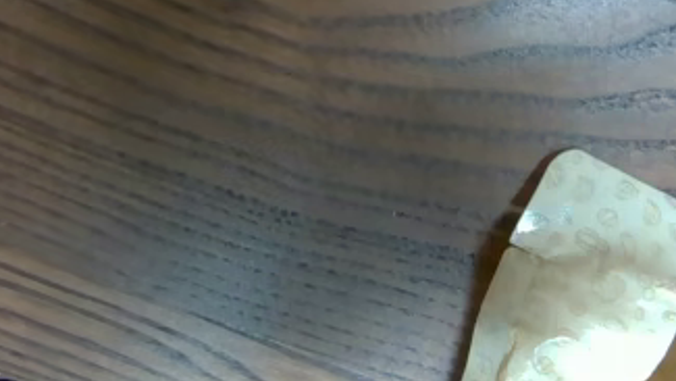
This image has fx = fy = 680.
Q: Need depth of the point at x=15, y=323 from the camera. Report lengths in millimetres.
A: 197 millimetres
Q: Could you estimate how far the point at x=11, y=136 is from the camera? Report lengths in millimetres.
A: 176 millimetres
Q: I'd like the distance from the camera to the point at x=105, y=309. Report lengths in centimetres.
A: 19.2 centimetres
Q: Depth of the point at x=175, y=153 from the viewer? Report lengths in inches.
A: 6.8 inches
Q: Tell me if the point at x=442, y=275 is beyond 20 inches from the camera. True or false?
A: false
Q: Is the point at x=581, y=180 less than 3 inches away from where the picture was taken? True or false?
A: false
